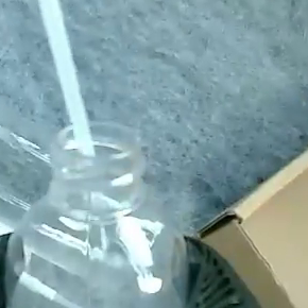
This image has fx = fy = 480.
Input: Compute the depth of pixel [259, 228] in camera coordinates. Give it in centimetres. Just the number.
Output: 21.9
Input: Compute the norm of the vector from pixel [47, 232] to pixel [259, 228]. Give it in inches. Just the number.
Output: 5.1
